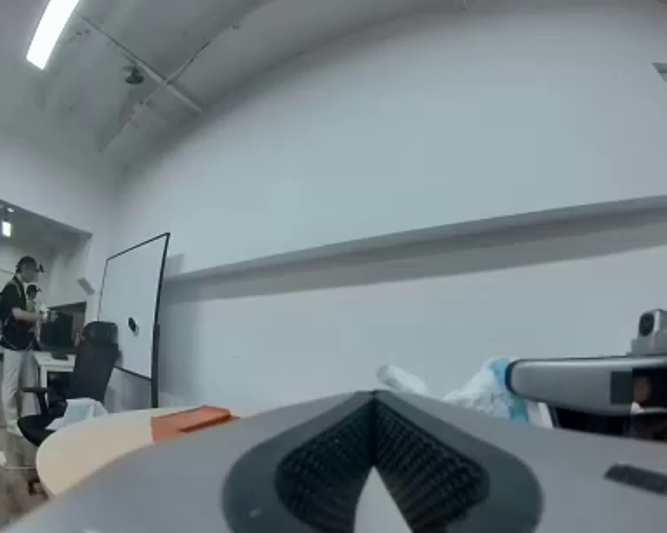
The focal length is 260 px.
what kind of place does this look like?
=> an indoor office or lab space
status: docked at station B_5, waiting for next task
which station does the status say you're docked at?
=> station B_5
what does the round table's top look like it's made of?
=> light wood or a wood-look laminate
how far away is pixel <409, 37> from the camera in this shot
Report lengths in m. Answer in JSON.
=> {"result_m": 1.26}
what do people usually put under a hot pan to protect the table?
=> a trivet or a heat-proof mat
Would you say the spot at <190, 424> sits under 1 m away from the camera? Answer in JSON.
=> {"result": true}
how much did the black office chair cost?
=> can't tell from the photo
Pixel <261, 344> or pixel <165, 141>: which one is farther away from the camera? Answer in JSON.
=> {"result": "pixel <165, 141>"}
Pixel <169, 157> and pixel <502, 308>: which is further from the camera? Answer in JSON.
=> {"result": "pixel <169, 157>"}
